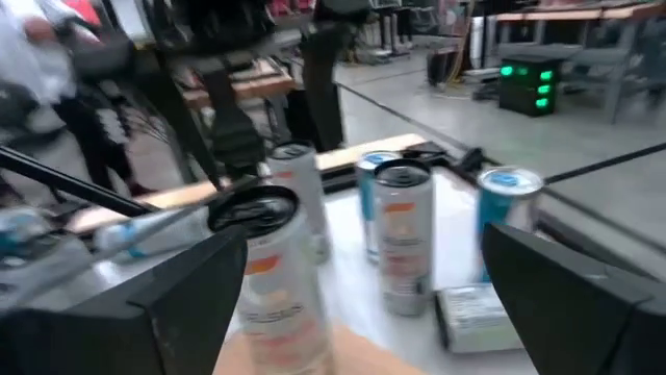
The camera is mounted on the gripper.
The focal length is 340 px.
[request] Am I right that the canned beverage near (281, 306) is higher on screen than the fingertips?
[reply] No.
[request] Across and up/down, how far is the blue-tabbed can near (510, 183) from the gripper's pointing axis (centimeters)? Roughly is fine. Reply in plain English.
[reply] It's 15 cm right and 5 cm down.
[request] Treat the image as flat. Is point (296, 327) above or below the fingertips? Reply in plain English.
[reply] In the image, point (296, 327) is below the fingertips.
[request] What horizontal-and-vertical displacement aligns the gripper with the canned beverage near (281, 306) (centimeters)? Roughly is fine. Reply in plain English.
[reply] Jog 4 cm left and 8 cm down.
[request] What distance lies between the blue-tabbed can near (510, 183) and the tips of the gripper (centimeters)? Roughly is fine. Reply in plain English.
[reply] It measures 24 cm.
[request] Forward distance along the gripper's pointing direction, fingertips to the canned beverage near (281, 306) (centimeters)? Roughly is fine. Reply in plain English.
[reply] 6 cm.
